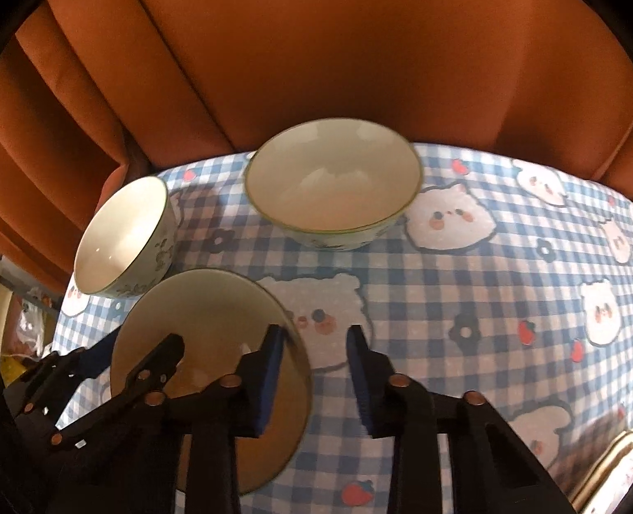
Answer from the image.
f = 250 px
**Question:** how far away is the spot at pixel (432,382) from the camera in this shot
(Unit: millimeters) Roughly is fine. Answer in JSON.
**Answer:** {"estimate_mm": 150}

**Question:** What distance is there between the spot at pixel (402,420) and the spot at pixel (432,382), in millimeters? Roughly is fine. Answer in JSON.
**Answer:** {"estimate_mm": 116}

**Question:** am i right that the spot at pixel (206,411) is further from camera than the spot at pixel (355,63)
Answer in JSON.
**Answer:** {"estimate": false}

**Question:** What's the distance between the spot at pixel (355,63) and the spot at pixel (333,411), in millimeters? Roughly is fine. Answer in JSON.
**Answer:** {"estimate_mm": 300}

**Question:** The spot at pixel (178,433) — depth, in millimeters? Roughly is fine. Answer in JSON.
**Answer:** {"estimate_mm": 57}

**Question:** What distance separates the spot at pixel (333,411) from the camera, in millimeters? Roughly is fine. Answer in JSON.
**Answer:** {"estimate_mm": 150}

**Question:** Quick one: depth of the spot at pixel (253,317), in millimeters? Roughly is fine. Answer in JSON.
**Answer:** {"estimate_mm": 127}

